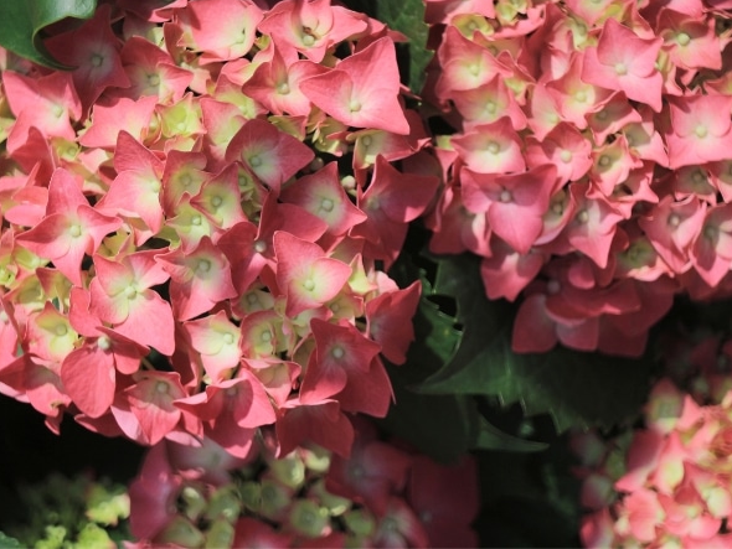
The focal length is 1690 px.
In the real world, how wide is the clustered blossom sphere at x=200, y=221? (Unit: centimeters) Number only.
15.7
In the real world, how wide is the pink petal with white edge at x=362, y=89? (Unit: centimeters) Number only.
3.0
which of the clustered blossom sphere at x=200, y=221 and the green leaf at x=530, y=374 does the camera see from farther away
green leaf
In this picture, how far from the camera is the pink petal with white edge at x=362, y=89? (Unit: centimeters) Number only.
52.7
